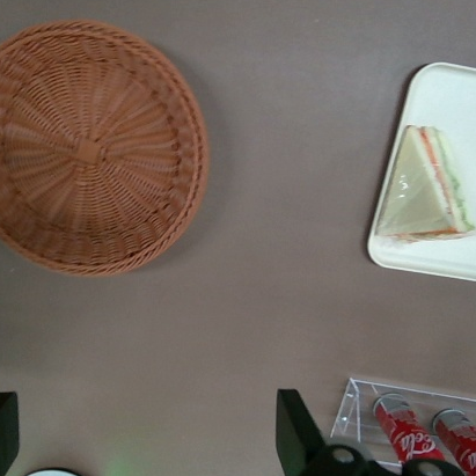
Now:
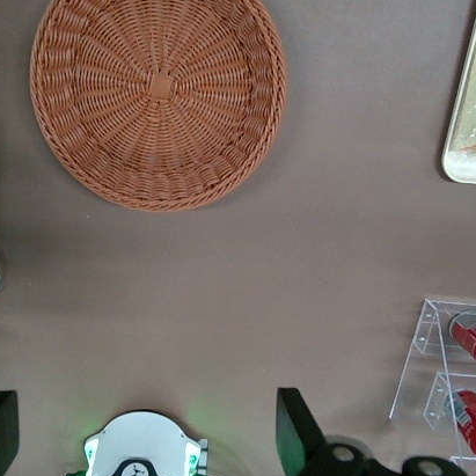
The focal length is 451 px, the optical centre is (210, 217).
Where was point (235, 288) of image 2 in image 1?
[157, 353]
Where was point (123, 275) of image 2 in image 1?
[44, 330]
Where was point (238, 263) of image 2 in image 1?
[160, 328]
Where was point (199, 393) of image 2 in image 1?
[116, 455]
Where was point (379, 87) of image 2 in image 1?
[307, 168]
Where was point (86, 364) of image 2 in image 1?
hidden
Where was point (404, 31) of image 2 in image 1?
[333, 118]
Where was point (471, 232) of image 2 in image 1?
[397, 315]
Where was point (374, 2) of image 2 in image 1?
[304, 88]
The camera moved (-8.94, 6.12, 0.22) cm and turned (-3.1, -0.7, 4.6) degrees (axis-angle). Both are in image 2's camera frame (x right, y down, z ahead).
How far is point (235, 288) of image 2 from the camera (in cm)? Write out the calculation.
In image 1: (157, 353)
Lens distortion: small
With the camera's turn undone = (157, 353) rotated by (3.1, 0.7, -4.6) degrees = (173, 330)
Disparity in x = 173 - 235 = -62 px
Pixels from centre = 173 - 210 = -37 px
Depth = (focal length * move right - pixels from centre * move ahead) / disparity = (451 * (-8.94) - (-37) * 0.22) / (-62) = (-4031.94 - (-8.14)) / (-62) = -4023.8 / (-62) = 64.9 cm
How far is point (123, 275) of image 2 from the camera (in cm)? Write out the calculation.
In image 1: (44, 330)
Lens distortion: small
With the camera's turn undone = (44, 330) rotated by (3.1, 0.7, -4.6) degrees = (61, 316)
Disparity in x = 61 - 123 = -62 px
Pixels from centre = 61 - 210 = -149 px
Depth = (focal length * move right - pixels from centre * move ahead) / disparity = (451 * (-8.94) - (-149) * 0.22) / (-62) = (-4031.94 - (-32.78)) / (-62) = -3999.16 / (-62) = 64.5 cm
